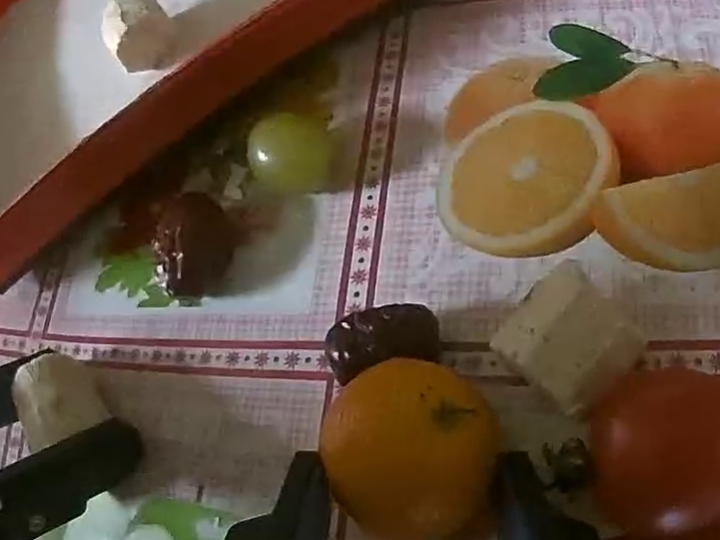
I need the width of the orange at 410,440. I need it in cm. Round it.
3 centimeters wide.
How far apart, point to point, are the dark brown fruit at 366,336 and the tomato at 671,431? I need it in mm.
~66 millimeters
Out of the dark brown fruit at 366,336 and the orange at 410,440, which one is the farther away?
The dark brown fruit is deeper.
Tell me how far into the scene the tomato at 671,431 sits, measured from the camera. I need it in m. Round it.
I'd estimate 0.10 meters.
